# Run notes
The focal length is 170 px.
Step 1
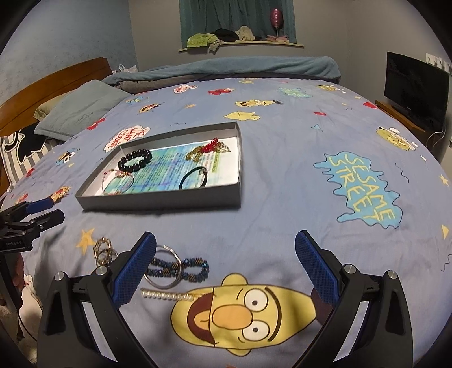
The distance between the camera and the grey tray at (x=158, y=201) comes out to 21.2 cm.
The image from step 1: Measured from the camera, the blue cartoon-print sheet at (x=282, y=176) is 24.4 cm away.
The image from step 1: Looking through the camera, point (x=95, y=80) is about 91.3 cm away.
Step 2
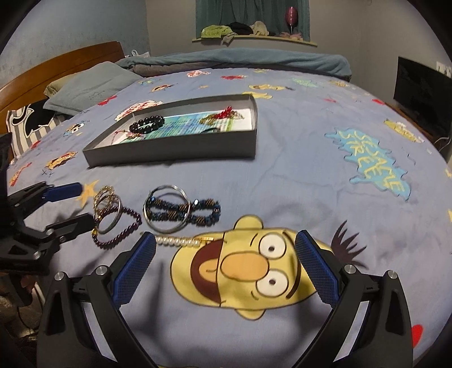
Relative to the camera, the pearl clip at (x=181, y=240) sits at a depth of 14.2 cm.
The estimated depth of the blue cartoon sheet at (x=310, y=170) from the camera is 18.6 cm.
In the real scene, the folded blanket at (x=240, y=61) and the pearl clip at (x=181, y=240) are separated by 122.2 cm, point to point.
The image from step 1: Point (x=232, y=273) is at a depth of 15.3 cm.
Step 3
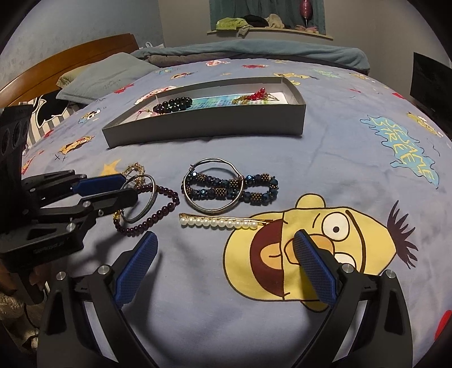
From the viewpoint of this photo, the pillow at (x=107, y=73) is 73.7 cm away.
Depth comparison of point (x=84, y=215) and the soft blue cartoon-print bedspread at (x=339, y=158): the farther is the soft blue cartoon-print bedspread at (x=339, y=158).
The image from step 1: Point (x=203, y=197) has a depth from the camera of 20.3 cm.
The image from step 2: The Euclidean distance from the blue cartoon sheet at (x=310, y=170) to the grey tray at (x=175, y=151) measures 16.6 cm.
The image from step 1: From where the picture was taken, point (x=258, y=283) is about 14.2 cm away.
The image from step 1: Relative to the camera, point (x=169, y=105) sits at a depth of 65.9 cm.
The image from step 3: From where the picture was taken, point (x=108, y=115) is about 40.7 cm away.
